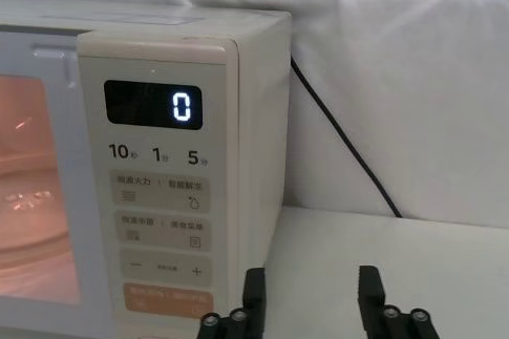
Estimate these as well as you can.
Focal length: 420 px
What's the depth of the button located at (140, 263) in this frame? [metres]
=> 0.252 m
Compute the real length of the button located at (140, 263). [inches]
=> 2.2 in
